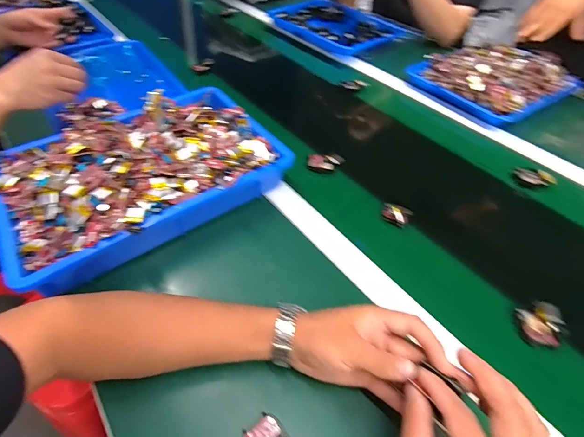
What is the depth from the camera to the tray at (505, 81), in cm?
72.5
